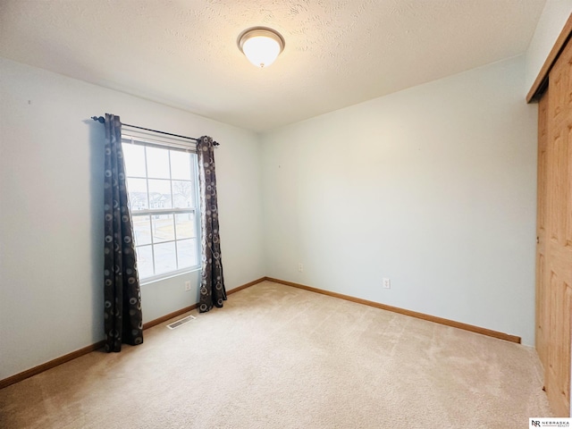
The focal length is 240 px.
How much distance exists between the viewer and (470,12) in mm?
1489

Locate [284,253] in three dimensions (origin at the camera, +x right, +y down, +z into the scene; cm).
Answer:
(-2, 62, 376)

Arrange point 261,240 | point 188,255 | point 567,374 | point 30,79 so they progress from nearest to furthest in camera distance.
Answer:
1. point 567,374
2. point 30,79
3. point 188,255
4. point 261,240

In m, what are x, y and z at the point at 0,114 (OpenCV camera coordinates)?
(-2.11, -0.74, 1.74)

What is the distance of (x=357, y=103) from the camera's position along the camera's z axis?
2.83 m

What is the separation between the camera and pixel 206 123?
3.16 meters

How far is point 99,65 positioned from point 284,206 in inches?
101

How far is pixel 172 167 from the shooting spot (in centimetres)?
283

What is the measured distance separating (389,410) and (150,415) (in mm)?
1484

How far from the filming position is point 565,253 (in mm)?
1263

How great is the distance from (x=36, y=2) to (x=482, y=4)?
2.59 meters

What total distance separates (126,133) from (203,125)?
0.97 metres

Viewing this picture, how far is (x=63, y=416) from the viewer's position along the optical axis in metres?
1.48

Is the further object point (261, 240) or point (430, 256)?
point (261, 240)

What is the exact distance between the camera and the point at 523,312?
204 centimetres

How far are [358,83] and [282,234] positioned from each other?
90.2 inches

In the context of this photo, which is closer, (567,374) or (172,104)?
(567,374)

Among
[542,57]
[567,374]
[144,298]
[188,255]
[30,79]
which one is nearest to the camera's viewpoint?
[567,374]

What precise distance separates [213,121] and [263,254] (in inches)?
86.2

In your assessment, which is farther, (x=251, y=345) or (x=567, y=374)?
(x=251, y=345)

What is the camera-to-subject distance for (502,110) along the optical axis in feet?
6.72

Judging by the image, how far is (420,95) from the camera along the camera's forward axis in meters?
2.44

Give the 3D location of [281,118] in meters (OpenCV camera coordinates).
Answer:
(-0.06, -1.33, 3.27)
